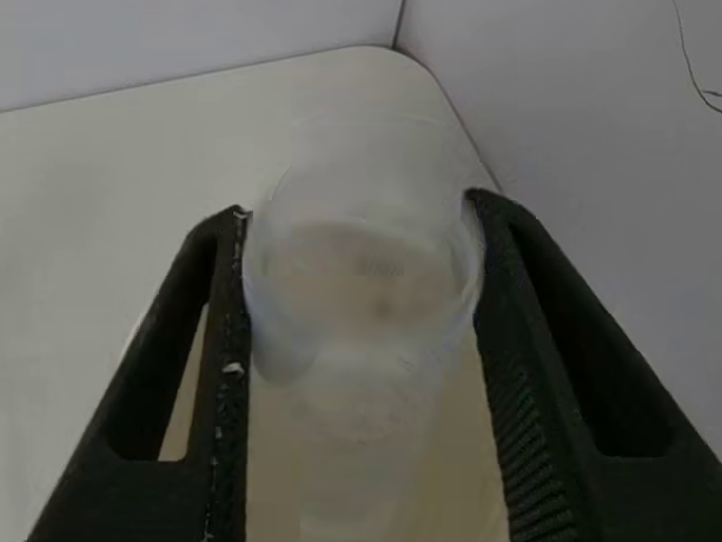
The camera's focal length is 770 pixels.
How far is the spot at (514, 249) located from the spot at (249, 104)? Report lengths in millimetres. 186
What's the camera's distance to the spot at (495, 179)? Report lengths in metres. 0.277
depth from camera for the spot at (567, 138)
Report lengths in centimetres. 22.8
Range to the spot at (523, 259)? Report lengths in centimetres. 12.6
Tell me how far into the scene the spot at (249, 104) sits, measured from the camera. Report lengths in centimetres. 28.8
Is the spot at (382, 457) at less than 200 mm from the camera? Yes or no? yes
